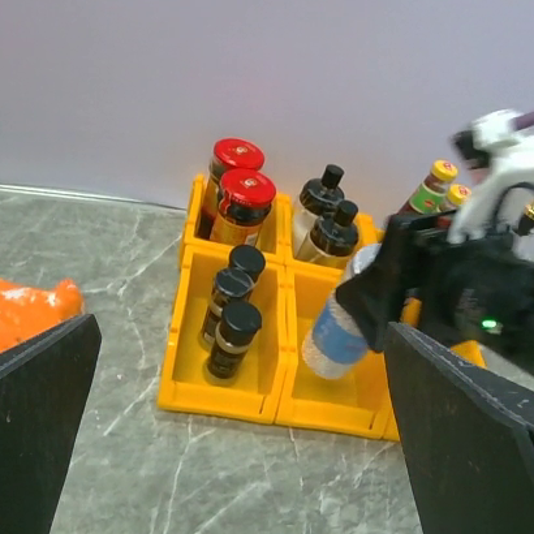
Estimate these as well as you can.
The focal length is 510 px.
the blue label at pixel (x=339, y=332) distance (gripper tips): 320 millimetres
